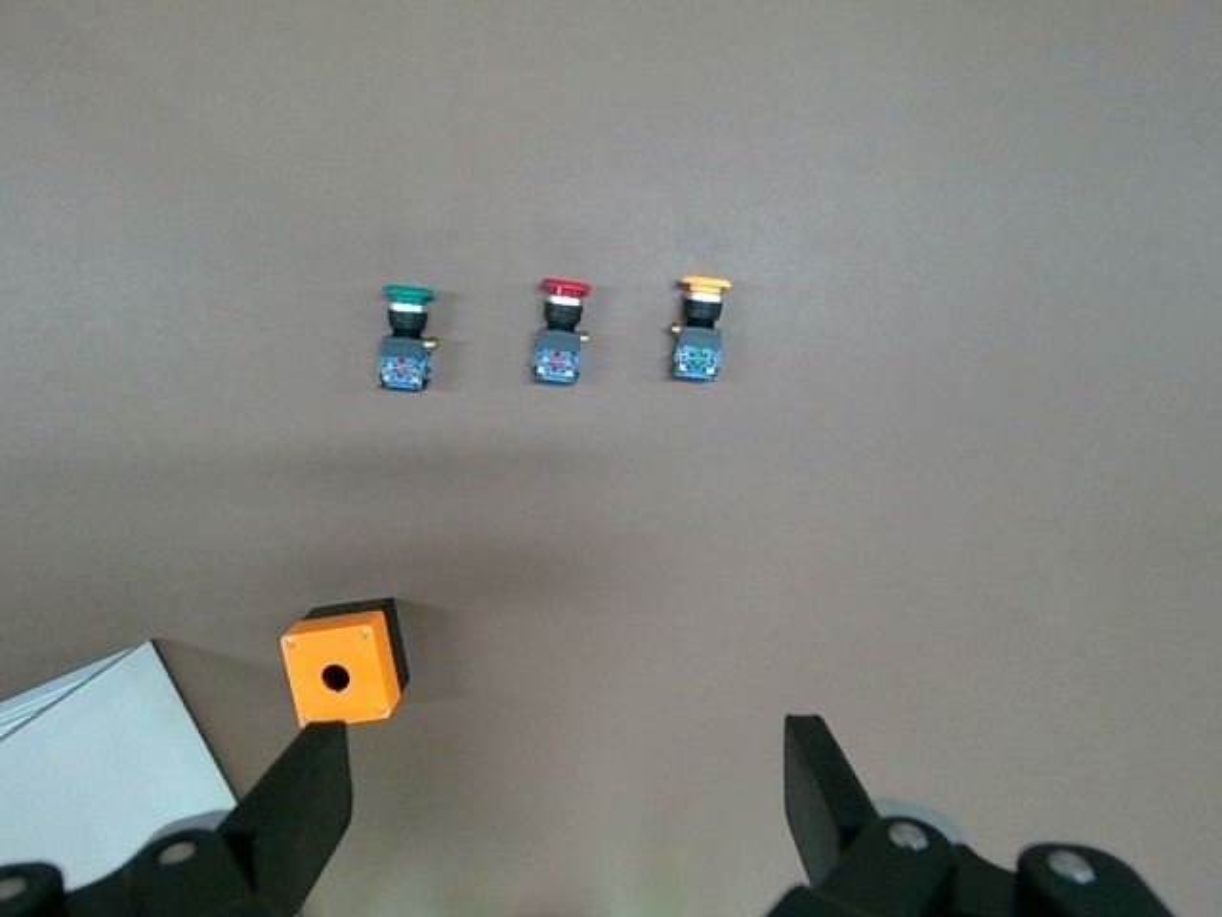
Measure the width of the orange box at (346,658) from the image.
roughly 3.6 inches
